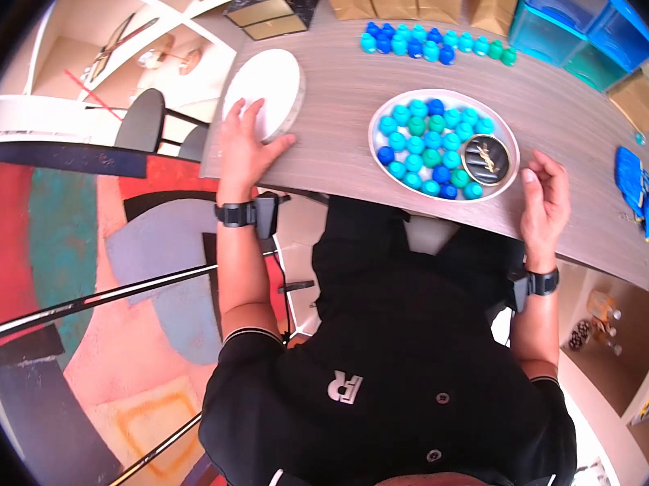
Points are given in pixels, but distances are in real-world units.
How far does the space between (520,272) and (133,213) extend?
0.81m

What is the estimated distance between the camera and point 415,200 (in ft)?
1.12

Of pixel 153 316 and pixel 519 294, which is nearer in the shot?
pixel 519 294

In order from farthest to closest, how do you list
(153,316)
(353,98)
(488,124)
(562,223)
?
(153,316) > (353,98) > (488,124) > (562,223)

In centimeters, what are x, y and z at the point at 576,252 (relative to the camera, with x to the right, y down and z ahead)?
(42.7, 1.0, 26.0)

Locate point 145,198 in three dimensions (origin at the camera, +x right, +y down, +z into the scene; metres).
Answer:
(-0.501, -0.129, 0.560)

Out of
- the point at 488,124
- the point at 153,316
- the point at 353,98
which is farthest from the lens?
the point at 153,316

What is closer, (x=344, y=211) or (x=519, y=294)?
(x=519, y=294)

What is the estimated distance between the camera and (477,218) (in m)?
0.31

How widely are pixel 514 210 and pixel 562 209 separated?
0.302 ft

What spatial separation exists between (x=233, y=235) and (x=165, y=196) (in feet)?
1.44

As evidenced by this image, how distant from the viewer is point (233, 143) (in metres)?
0.34

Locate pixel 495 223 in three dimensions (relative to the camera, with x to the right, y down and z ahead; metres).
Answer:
(0.248, -0.031, 0.303)

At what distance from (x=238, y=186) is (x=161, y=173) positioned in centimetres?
49.1

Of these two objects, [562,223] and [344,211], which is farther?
[344,211]

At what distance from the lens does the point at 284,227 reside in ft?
3.78

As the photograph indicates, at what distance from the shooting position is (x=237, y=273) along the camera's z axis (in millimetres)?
370

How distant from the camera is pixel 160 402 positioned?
0.43 m

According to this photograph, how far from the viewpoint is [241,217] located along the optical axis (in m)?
0.36

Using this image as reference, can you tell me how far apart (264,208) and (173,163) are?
1.886ft

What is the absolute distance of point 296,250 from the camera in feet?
3.74

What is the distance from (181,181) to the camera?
2.256ft

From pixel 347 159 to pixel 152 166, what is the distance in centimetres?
62.4
